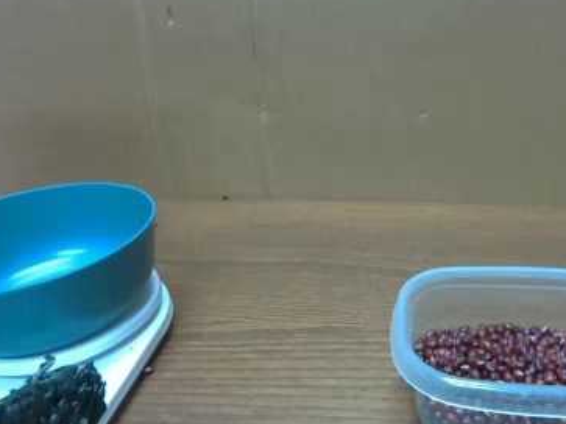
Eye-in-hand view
How far back from the lens is the bowl at <22, 267>? Use centimetres. Answer: 44.5 cm.
Could you estimate how far the brown cardboard wall at <484, 56> is from the camera? Use centimetres. Answer: 52.0 cm.
Give me the depth of the spot at <192, 236>. Use centimetres. Answer: 58.5 cm.
Note to self: check how much farther the spot at <94, 201> is from the camera than the spot at <523, 381>. Use centimetres. Answer: 18.5 cm.
Of the spot at <47, 223> and the spot at <159, 45>, which lies nearer to the camera? Answer: The spot at <47, 223>.
How far is the spot at <231, 243> from me, looking through this camera? Use centimetres. Answer: 56.1 cm.
The spot at <499, 84> — depth? Use centimetres. Answer: 52.7 cm.
Estimate the real-world distance between the brown cardboard wall at <484, 56> and the bowl at <22, 267>. Use centimetres. Answer: 48.3 cm.
